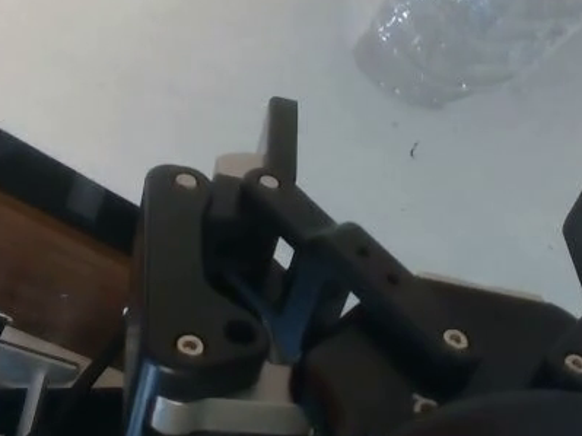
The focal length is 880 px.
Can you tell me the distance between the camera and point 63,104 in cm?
50.8

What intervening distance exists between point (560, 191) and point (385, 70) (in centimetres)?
19.9

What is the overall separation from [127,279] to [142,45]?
1.546ft

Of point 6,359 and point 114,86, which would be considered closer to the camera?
point 114,86

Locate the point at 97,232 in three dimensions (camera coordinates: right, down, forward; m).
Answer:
(-0.172, 0.013, 0.799)

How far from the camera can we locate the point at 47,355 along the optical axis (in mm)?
1344

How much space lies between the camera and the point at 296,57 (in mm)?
414

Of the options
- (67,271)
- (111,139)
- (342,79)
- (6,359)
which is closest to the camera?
(342,79)

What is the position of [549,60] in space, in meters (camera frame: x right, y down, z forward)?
(0.109, -0.066, 0.375)

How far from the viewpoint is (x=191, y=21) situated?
16.10 inches

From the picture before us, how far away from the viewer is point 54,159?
1.892 feet

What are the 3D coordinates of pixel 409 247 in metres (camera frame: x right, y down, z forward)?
(0.077, 0.019, 0.574)

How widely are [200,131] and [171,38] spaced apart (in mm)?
83

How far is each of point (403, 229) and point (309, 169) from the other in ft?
0.27

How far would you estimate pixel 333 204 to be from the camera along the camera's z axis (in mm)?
544

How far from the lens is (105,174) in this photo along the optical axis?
58.0cm

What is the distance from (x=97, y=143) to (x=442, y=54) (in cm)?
30.2

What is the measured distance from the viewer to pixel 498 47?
0.28 m

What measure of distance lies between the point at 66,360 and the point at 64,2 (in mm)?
1017

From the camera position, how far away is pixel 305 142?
0.48 metres

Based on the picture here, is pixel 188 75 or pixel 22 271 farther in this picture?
pixel 22 271

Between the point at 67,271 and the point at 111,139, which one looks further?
the point at 67,271

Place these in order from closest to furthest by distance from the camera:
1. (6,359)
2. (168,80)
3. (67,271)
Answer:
(168,80) < (67,271) < (6,359)
